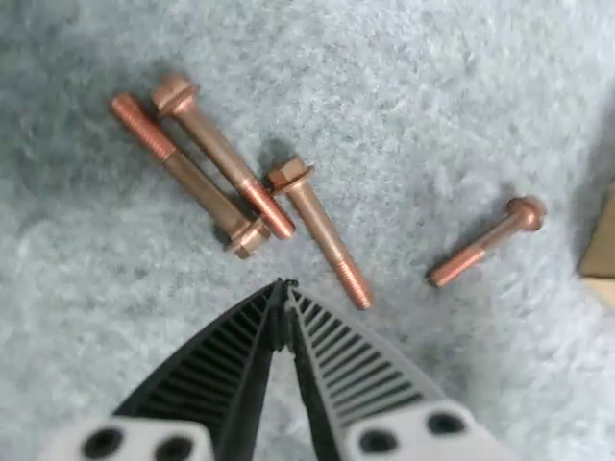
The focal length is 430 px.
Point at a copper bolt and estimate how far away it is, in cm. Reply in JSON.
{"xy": [246, 234], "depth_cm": 16.2}
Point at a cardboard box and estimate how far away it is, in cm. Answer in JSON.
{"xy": [599, 259], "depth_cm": 25.2}
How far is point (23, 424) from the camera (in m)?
0.142
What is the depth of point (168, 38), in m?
0.167
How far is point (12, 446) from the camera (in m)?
0.141
